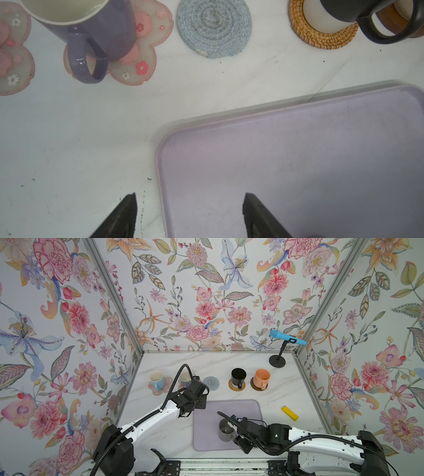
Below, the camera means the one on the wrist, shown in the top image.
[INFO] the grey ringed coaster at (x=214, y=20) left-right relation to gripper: Right.
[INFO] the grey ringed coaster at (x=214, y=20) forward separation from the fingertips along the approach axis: 20.2 centimetres.
